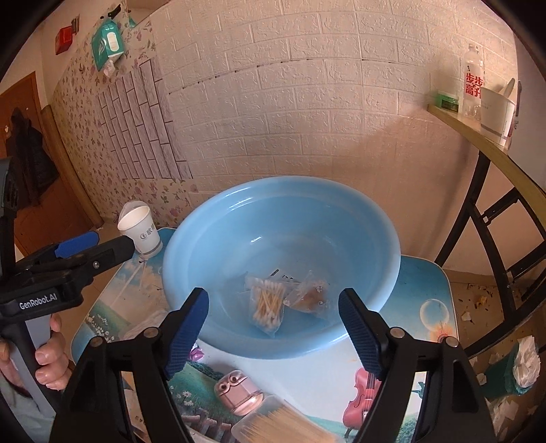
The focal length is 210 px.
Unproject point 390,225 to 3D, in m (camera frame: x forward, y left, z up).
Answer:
(0.201, -0.127, 0.009)

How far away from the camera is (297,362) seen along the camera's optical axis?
0.651 feet

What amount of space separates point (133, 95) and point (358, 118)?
0.943 m

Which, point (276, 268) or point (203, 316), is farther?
point (276, 268)

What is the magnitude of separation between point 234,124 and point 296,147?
0.757 ft

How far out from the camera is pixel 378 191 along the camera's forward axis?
631mm

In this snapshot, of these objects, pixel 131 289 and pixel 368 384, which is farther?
pixel 131 289

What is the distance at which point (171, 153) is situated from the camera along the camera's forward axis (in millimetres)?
813

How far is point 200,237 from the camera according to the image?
10.52 inches

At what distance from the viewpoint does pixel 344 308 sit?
10.1 cm

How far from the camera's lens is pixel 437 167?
48.3 cm

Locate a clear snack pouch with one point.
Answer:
(311,298)

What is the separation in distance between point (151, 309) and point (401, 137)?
28.54 inches

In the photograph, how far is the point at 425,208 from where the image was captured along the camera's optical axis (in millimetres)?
592

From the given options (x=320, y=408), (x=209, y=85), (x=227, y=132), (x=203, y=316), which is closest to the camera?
(x=203, y=316)

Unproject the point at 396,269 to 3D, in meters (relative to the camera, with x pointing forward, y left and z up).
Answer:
(0.159, -0.109, -0.031)

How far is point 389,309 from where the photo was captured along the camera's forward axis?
225 millimetres

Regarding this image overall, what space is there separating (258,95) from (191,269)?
0.568 metres

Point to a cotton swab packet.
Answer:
(267, 303)
